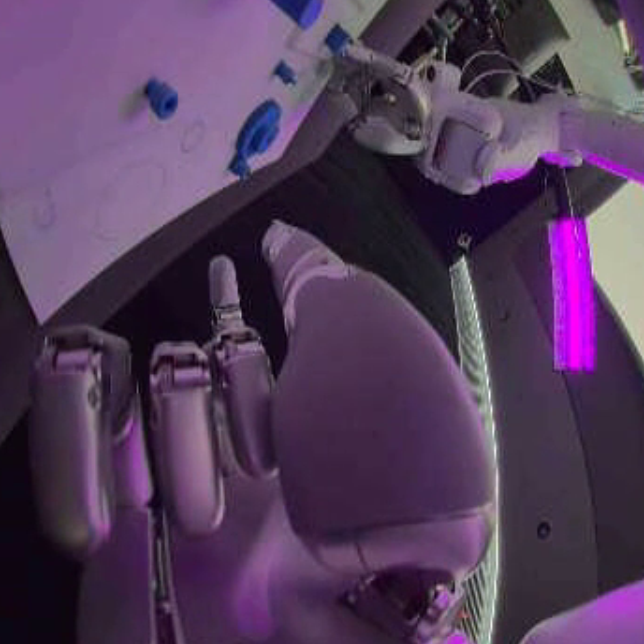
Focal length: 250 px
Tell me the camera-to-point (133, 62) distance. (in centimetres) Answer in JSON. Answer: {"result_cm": 7.2}
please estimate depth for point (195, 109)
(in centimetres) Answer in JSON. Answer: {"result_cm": 14.0}
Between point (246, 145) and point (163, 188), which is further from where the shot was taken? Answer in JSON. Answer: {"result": "point (246, 145)"}
